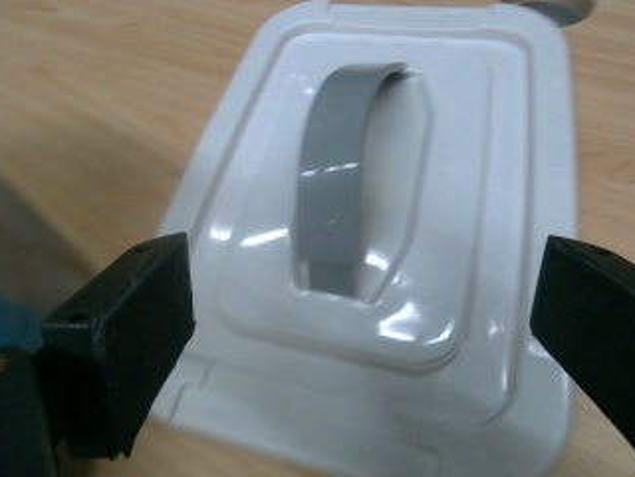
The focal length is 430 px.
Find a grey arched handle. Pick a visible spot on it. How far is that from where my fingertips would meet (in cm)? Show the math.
Where the fingertips would meet: at (352, 263), depth ≈ 11.2 cm
Grey arched handle: at (342, 179), depth ≈ 15.3 cm
Ahead = object depth - fingertip depth = 15.3 - 11.2 = 4.1 cm
Right of the fingertips ≈ 0.0 cm
Down from the fingertips ≈ -2.7 cm
Straight-line distance = sqrt(ahead^2 + right^2 + down^2) = sqrt(4.1^2 + 0.0^2 + (-2.7)^2) = 4.9 cm
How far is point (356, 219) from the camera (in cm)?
15.3
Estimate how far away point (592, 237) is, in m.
0.175
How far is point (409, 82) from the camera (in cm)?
21.9
